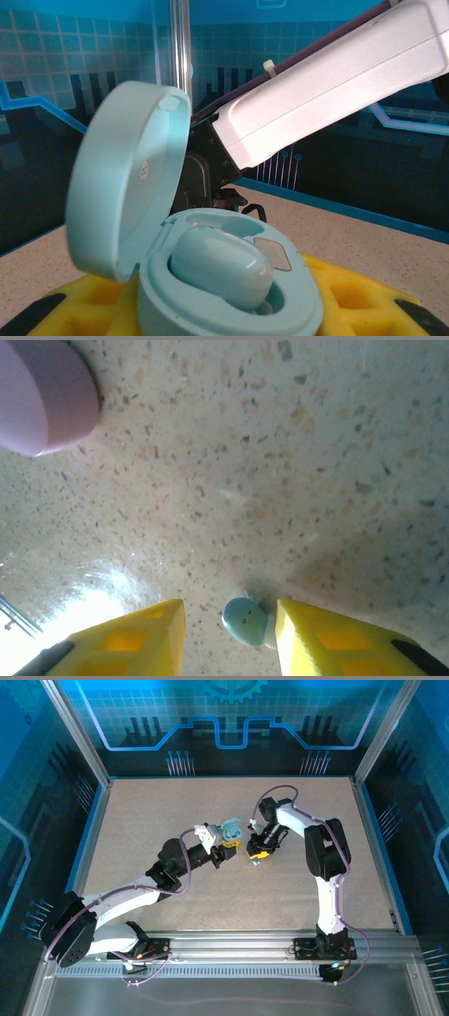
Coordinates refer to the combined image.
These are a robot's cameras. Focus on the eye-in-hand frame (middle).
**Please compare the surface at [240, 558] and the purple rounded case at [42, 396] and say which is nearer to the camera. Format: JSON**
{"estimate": "purple rounded case at [42, 396]"}

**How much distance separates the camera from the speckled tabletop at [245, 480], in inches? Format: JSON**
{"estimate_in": 3.5}

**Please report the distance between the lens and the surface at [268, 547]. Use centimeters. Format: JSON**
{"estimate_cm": 9.7}

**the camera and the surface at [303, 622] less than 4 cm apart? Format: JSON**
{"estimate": false}

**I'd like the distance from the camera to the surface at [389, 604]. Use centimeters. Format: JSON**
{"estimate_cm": 8.4}

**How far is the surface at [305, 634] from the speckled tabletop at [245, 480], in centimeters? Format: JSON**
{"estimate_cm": 4.8}

